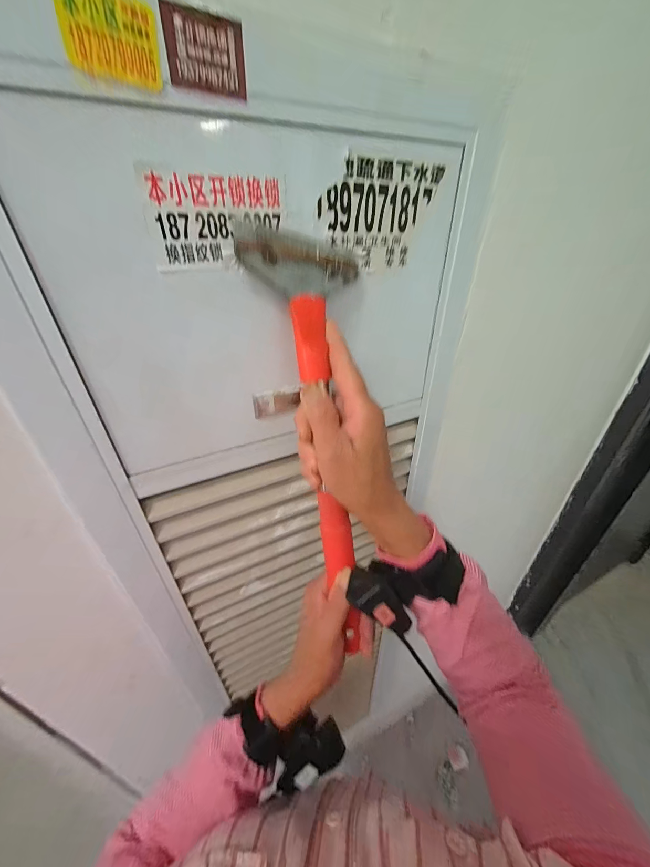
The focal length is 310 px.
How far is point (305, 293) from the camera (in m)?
0.254
